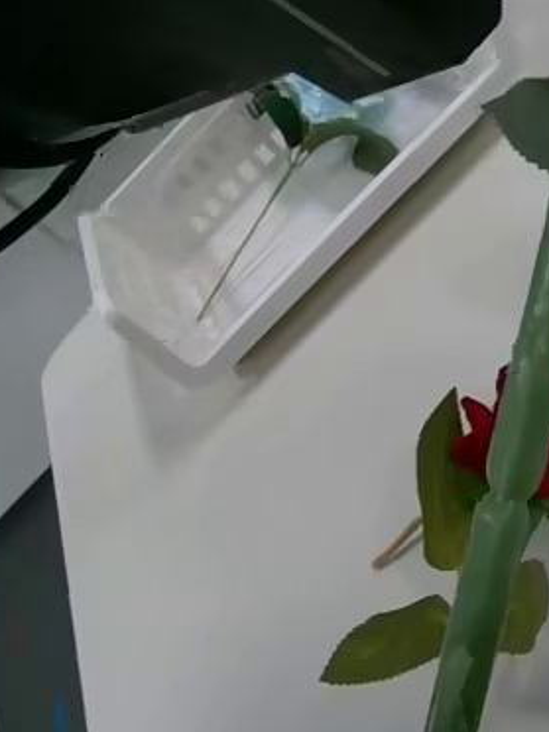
The spot at pixel 243,599 is at a depth of 47.2 cm.
The spot at pixel 0,646 and the spot at pixel 32,422 sit about 69.8 cm from each other.
The 3D distance between the spot at pixel 420,166 and the spot at pixel 260,648 comes to 35.9 cm.
From the viewpoint of this photo, the spot at pixel 0,646 is 231.3 cm away.
The spot at pixel 260,648 sits 43.7 cm from the camera.
